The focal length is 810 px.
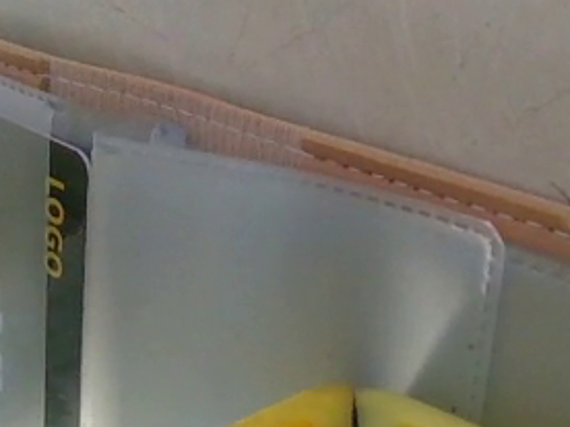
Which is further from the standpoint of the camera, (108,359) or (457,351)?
(108,359)

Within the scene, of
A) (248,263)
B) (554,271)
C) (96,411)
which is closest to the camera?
(554,271)

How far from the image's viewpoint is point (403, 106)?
0.295 ft

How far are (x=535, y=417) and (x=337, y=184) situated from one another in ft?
0.109

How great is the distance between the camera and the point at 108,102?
4.50 inches

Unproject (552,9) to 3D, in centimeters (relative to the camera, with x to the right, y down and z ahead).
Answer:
(2.6, -2.0, 7.7)

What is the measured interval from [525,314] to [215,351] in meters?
0.043

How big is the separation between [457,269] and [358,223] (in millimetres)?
13

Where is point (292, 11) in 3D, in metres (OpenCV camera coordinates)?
(0.001, -0.024, 0.096)

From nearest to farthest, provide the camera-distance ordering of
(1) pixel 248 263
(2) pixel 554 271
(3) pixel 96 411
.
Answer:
(2) pixel 554 271 → (1) pixel 248 263 → (3) pixel 96 411

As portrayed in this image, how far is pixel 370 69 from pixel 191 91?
28 millimetres

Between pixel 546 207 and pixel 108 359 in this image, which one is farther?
pixel 108 359

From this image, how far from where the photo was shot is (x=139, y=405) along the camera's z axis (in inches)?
4.78

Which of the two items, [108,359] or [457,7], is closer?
[457,7]

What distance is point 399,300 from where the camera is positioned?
93 mm

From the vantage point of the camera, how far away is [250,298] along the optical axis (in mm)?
105

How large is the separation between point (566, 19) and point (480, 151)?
17mm

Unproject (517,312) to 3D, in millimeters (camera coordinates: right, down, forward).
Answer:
(25, 10, 85)

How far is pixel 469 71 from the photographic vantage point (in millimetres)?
84

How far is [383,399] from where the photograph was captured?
88 millimetres

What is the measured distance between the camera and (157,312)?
11.5cm

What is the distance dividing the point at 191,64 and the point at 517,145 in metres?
0.046

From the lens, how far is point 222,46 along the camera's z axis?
104 mm
